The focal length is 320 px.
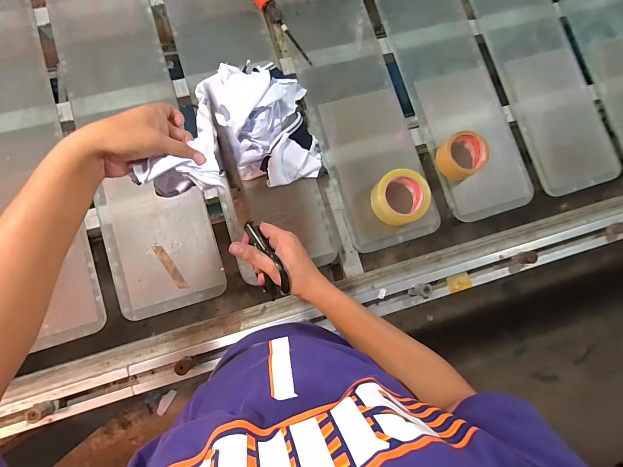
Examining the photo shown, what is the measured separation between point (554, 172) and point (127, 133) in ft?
2.670

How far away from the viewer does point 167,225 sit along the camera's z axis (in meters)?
0.630

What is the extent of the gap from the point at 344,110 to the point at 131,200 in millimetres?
463

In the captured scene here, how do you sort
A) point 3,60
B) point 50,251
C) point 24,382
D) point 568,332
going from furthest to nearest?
point 568,332
point 3,60
point 24,382
point 50,251

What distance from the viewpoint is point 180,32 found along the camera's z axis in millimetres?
667

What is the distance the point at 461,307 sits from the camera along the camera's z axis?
4.494 ft

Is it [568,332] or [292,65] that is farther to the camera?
[568,332]

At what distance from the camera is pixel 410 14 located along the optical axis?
2.338ft

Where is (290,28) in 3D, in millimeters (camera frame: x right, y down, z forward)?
(-45, -439, 690)

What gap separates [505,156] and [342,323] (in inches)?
20.99

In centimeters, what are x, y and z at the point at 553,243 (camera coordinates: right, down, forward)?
(49.1, 2.0, 65.7)

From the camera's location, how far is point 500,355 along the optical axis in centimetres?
138.7

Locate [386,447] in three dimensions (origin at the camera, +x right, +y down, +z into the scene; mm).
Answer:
(54, 154, 232)

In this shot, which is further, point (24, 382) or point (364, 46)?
point (364, 46)

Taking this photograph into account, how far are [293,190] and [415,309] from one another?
99.0 centimetres

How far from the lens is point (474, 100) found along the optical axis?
0.703 meters

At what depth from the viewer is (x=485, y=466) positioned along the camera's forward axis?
0.229 metres

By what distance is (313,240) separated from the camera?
65.5 cm

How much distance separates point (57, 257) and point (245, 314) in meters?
0.351

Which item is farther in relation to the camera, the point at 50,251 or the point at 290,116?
the point at 290,116

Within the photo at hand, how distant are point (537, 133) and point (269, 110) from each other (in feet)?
1.922

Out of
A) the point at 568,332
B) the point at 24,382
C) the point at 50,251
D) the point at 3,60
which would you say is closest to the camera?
the point at 50,251

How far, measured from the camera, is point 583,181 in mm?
699
